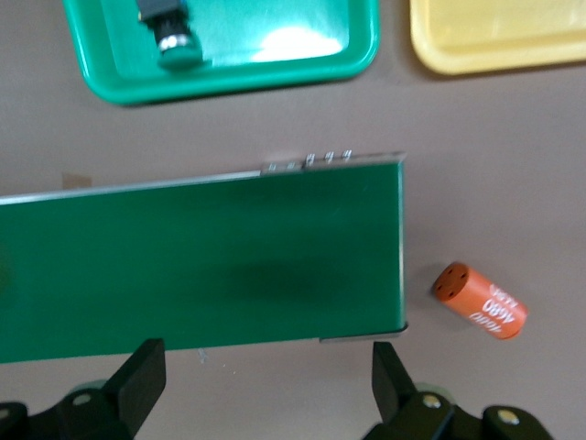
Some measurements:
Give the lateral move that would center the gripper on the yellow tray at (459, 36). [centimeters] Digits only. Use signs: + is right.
15.6
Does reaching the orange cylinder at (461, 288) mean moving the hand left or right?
right
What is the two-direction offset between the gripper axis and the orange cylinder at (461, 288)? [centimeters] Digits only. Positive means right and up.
17.0, -2.4
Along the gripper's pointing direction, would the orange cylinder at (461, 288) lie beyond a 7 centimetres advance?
Yes.
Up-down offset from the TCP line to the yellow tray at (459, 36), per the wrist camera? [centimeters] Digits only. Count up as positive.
20.4
